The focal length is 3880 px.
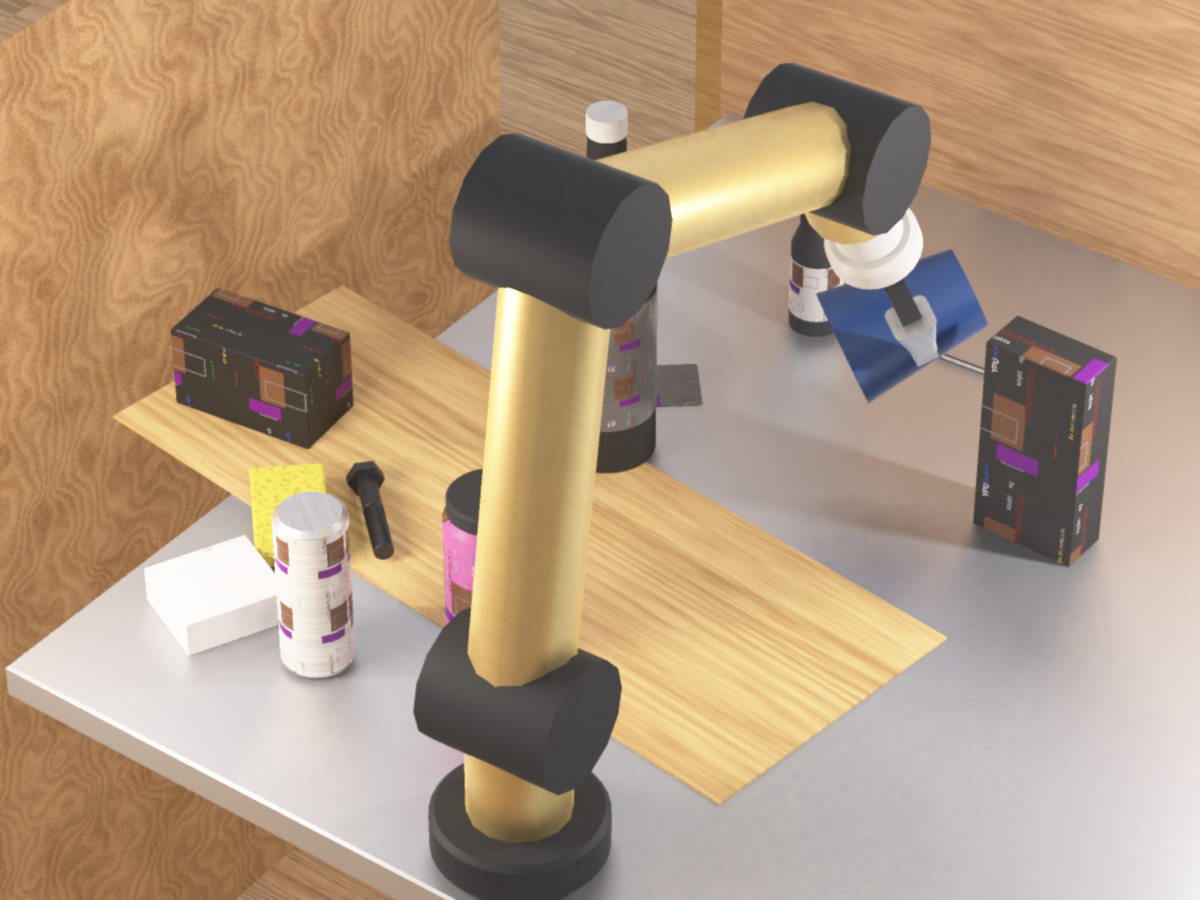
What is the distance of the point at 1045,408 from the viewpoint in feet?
9.185

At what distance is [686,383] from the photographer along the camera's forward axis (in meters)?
3.045

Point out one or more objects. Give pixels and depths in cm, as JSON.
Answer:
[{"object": "box", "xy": [1043, 440], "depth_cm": 281.7}]

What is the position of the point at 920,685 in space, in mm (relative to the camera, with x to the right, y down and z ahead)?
(228, 168, 2761)

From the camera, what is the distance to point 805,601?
9.292 ft

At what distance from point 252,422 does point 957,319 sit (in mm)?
552

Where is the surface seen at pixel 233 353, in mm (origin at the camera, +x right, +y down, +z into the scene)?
(-279, -74, 2958)

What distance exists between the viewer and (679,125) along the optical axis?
476.9cm

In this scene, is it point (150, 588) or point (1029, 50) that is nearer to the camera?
point (150, 588)

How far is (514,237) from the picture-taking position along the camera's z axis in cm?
234.3

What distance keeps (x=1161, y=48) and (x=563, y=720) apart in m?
0.866

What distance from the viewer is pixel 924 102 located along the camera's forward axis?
322.2 centimetres

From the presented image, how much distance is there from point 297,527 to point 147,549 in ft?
2.268

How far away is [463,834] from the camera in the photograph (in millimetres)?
2588

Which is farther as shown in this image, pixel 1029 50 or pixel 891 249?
pixel 1029 50

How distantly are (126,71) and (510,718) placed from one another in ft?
2.676

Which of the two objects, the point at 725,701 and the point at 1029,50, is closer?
the point at 725,701

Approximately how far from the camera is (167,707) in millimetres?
2742
